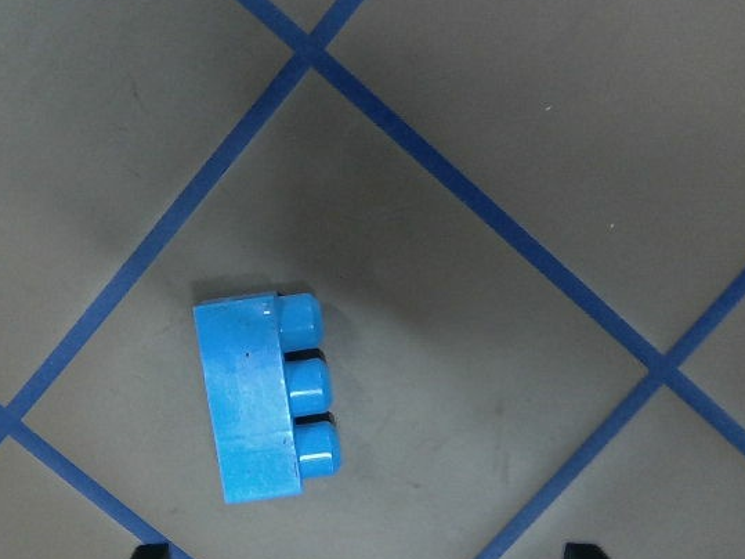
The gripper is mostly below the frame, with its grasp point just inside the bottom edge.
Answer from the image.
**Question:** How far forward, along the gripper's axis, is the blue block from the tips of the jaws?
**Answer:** 13.4 cm

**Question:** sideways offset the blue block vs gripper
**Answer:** Left 4.1 cm

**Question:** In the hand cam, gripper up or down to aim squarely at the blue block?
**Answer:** Up

